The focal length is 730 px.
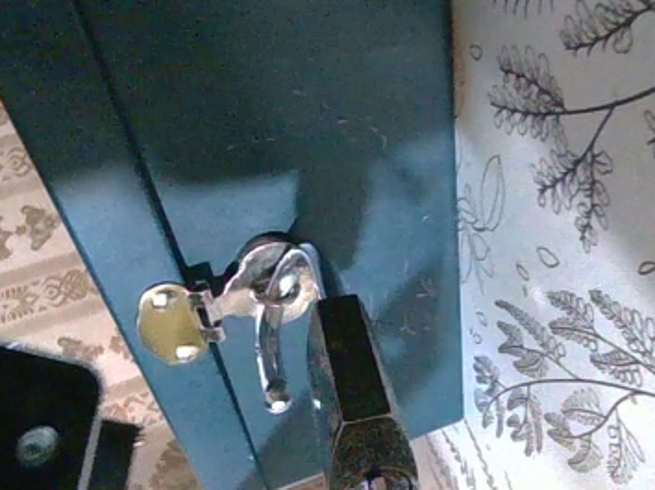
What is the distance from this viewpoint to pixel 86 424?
0.559ft

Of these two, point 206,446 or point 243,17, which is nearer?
point 243,17

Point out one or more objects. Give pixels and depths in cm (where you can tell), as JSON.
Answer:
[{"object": "blue tin", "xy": [221, 58], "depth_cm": 12.0}, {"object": "hasp", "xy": [248, 289], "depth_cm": 14.5}, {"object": "key", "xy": [391, 485]}]

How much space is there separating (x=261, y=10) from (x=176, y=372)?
0.08m

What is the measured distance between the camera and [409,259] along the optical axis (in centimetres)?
16.2

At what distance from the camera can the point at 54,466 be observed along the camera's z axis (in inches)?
6.43

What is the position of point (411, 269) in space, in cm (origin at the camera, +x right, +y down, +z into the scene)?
(1.9, 0.6, 16.5)

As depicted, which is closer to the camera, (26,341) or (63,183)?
(63,183)

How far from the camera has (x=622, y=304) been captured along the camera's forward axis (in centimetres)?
9.9

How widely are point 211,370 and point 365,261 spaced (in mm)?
43

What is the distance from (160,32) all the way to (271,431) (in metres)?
0.11

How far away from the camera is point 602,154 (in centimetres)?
9.2

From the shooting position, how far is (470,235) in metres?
0.15

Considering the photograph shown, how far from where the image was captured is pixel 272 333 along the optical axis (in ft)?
0.50

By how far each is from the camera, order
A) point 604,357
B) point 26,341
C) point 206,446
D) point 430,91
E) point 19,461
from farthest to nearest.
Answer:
point 26,341, point 206,446, point 19,461, point 430,91, point 604,357

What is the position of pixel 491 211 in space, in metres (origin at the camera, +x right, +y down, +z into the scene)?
(0.032, -0.006, 0.138)

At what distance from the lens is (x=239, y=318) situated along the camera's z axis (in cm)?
15.7

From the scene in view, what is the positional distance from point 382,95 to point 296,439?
3.84 inches
